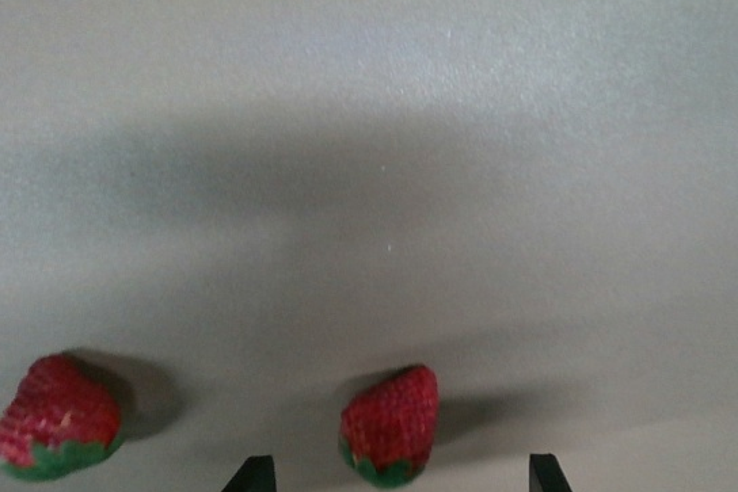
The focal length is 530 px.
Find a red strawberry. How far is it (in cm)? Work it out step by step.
Pixel: (390, 422)
Opposite edges: (389, 380), (389, 487)
Size in the image = 487 - 380 = 107 px
Actual size ≈ 3.4 cm
Depth = focal length * actual size / size in the image = 530 * 3.4 / 107 = 16.8 cm
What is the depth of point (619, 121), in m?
0.158
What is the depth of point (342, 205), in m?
0.161
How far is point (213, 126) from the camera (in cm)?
15.2
